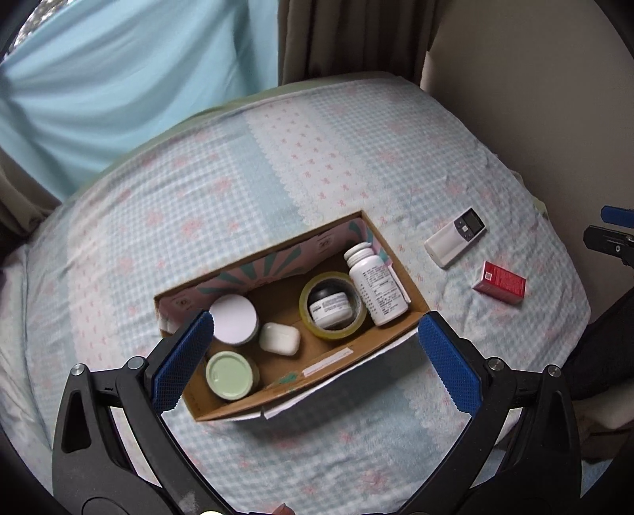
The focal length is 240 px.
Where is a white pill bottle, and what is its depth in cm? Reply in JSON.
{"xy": [376, 289], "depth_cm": 30.6}
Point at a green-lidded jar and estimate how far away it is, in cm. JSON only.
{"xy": [229, 375], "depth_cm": 29.3}
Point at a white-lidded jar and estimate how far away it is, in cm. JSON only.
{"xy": [233, 321], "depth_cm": 33.0}
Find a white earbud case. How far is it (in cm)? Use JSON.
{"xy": [279, 339], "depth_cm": 34.3}
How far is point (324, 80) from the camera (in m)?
0.693
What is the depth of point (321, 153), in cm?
54.2
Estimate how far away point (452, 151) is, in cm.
53.7
